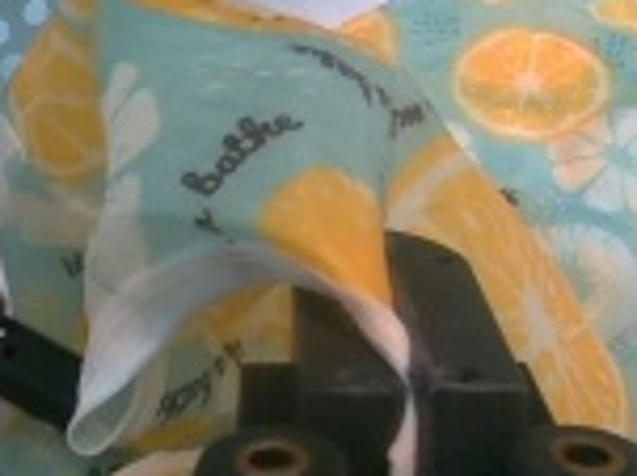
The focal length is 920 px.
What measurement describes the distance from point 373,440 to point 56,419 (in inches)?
6.33

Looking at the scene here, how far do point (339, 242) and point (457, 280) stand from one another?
0.047 feet

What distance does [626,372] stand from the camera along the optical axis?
24.3cm

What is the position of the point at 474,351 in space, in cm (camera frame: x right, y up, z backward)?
(1.4, -1.0, -8.4)

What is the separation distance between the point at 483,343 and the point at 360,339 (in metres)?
0.012

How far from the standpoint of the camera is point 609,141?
0.292 metres

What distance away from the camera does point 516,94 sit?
30.9 centimetres

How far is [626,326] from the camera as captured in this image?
251mm

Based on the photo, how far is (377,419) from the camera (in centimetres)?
8.0

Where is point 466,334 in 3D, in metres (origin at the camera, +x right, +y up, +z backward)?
(0.014, -0.009, -0.087)

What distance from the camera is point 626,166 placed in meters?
0.285

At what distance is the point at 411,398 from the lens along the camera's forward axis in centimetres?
8.1

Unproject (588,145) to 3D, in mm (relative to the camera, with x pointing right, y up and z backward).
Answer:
(85, 29, -292)

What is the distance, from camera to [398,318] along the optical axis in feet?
0.296

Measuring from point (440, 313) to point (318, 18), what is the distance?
0.272 metres

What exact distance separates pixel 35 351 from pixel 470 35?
0.615 ft

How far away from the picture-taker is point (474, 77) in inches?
12.30
